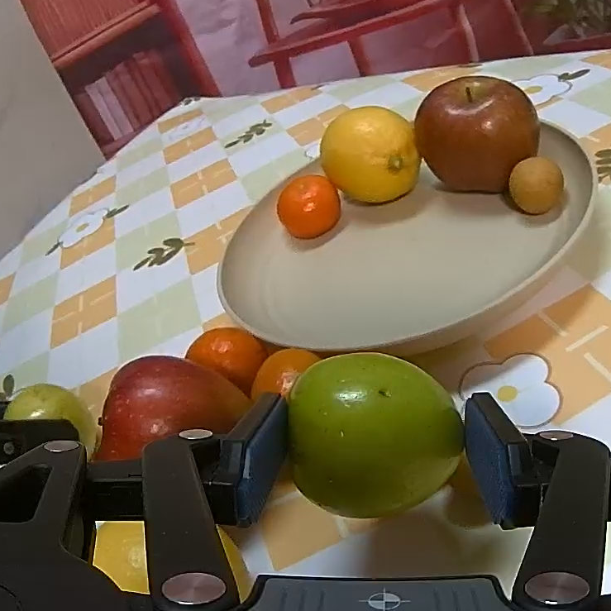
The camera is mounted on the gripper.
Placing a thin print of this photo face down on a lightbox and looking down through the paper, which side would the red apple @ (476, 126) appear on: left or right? left
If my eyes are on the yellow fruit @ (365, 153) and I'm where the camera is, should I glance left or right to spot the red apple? right
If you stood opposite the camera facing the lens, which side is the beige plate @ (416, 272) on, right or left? left
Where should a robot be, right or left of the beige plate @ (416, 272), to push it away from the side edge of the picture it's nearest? right
